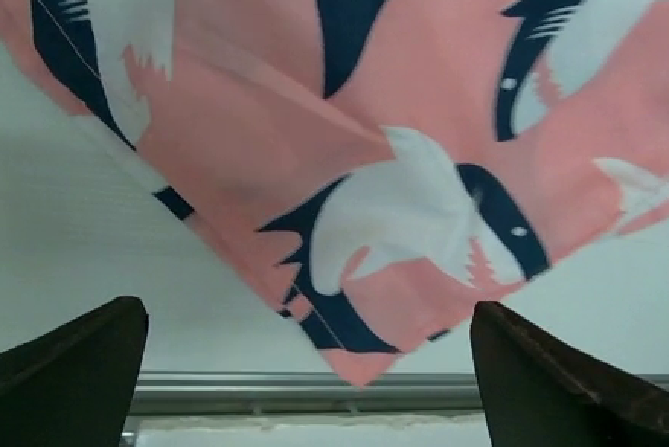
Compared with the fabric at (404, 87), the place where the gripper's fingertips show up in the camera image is lower.
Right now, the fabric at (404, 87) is 8.9 centimeters from the gripper tips.
